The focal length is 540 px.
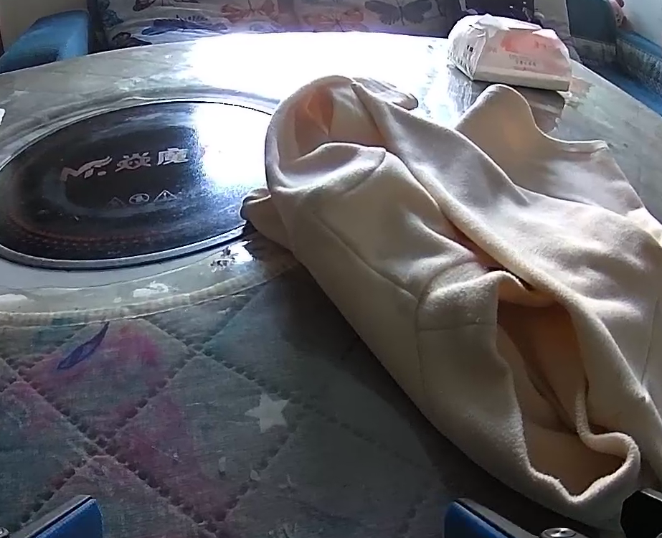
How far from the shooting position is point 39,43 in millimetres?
1201

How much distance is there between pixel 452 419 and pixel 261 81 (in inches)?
15.52

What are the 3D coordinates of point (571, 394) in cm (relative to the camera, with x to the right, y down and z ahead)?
(8.5, 4.0, 16.9)

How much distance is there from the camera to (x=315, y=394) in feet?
0.636

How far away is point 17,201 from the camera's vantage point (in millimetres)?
306

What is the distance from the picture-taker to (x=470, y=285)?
18.2cm

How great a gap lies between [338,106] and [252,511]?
9.12 inches

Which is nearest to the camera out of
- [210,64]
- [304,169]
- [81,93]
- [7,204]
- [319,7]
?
[304,169]

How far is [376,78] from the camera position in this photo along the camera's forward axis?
500 mm

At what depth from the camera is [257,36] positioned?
0.623 meters

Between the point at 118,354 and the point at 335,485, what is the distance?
0.338 ft

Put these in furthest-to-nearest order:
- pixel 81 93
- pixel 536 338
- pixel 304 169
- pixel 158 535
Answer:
pixel 81 93 → pixel 304 169 → pixel 536 338 → pixel 158 535

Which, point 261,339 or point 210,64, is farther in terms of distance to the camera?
point 210,64

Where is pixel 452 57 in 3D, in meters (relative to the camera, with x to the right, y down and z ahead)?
(0.143, -0.250, 0.577)

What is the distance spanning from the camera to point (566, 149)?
0.381 metres

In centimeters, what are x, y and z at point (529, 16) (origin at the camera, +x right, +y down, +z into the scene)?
(78.6, -101.7, 183.3)

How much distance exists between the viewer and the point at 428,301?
0.192 m

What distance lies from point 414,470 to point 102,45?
1.822 meters

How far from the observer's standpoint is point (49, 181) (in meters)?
0.325

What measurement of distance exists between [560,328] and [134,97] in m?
0.412

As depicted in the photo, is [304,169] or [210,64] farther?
[210,64]

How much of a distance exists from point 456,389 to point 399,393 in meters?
0.029

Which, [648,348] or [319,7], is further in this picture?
[319,7]
